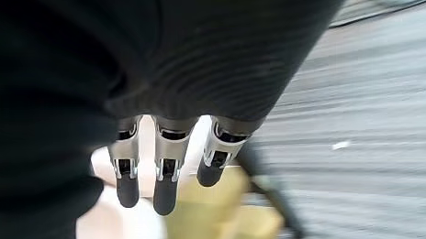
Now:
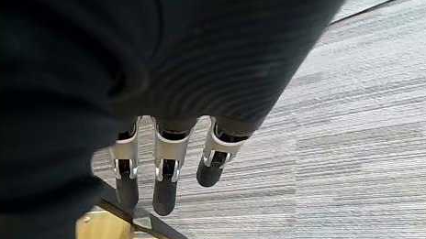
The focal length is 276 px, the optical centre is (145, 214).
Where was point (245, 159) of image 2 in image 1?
[385, 127]
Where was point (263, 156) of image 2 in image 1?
[410, 124]
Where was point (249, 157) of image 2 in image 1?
[390, 125]
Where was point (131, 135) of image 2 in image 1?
on the gripper
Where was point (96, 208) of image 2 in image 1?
hidden
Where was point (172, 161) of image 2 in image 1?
on the gripper
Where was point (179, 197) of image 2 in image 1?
[285, 164]
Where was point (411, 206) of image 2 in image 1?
out of view
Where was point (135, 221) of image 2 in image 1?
[255, 178]
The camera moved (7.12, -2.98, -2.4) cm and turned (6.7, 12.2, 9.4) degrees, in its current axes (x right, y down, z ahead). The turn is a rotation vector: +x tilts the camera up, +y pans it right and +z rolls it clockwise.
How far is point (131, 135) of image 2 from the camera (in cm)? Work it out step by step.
Same point in image 1: it moves with the camera, so can't triangulate
Depth by eye ≈ 11.2 cm
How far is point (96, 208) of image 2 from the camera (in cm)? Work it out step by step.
Same point in image 1: hidden, so can't triangulate
Depth by eye ≈ 43.9 cm
